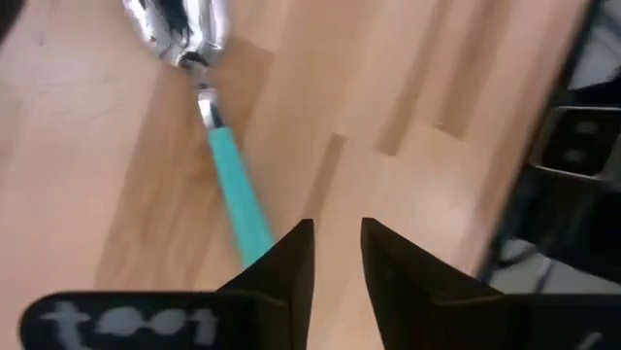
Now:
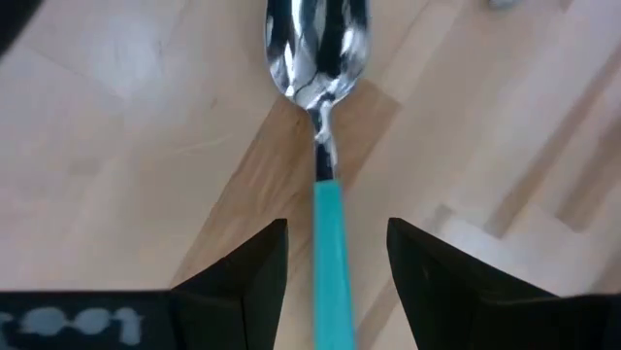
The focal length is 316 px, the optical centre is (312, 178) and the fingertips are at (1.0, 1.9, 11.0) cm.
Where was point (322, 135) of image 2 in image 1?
[205, 91]
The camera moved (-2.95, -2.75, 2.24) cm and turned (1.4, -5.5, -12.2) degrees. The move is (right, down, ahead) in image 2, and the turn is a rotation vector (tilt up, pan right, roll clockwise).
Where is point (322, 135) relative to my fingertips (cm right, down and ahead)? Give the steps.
Same point in image 1: (205, 91)
Lens distortion: small
Without the rotation = (205, 91) rotated by (-1.4, 5.5, 12.2) degrees = (257, 84)
Disparity in x = 257 - 322 = -65 px
Pixels from centre = 257 - 312 = -55 px
Depth = (focal length · move right - pixels from centre · move ahead) / disparity = (316 · (-2.95) - (-55) · 2.24) / (-65) = (-932.2 - (-123.2)) / (-65) = -809 / (-65) = 12.4 cm
Right of the camera = (x - centre x) · depth / focal length = (322 - 312) · 12.4 / 316 = 0.4 cm
Down from the camera = (y - centre y) · depth / focal length = (135 - 178) · 12.4 / 316 = -1.7 cm
Offset = (right, down, depth) - fingertips = (0.4, -1.7, 12.4) - (1.0, 1.9, 11.0) = (-0.6, -3.6, 1.4) cm
If I closed now, would that point be between the fingertips? no
